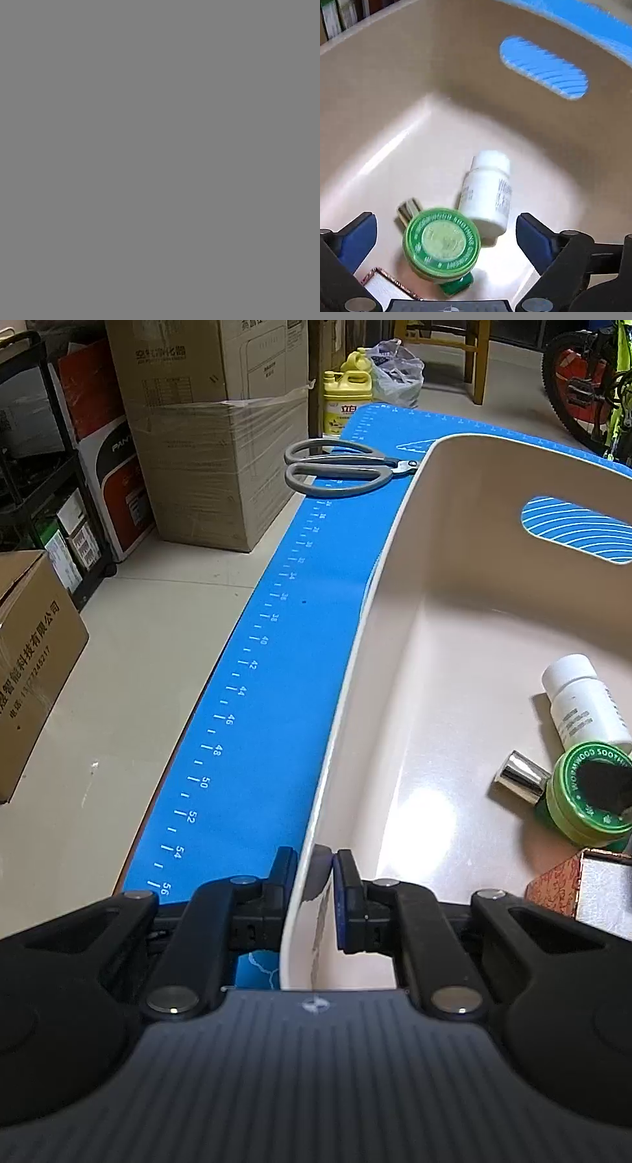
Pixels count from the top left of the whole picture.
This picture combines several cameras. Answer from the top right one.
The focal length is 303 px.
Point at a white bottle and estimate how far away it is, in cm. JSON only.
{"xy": [487, 192], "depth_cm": 21.9}
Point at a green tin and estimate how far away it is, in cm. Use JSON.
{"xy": [440, 243], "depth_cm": 18.8}
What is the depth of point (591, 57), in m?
0.208
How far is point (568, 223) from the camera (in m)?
0.242
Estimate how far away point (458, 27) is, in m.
0.251
